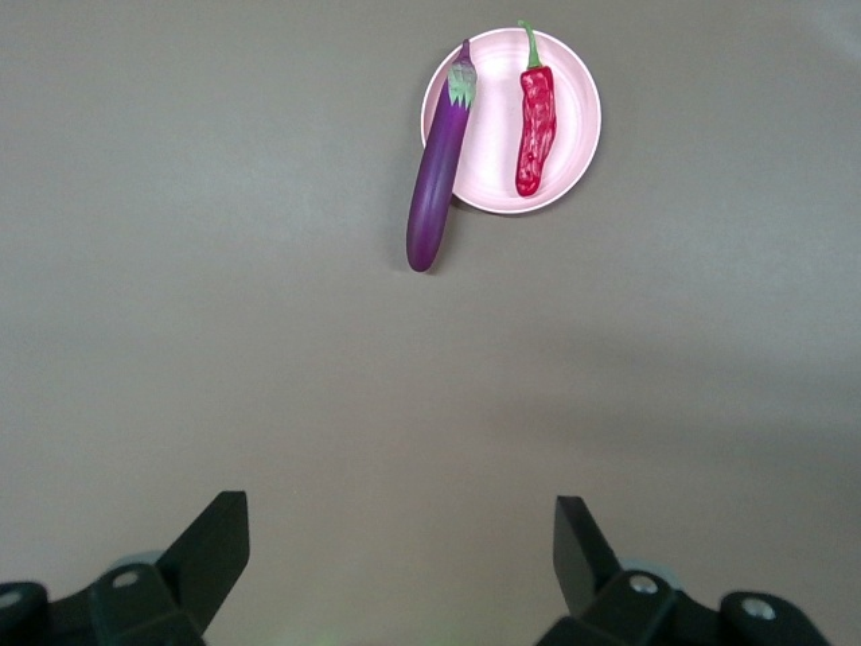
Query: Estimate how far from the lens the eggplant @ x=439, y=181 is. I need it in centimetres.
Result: 54.9 centimetres
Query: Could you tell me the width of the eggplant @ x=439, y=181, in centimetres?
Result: 3.7 centimetres
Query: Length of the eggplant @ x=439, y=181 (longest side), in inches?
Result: 9.5 inches
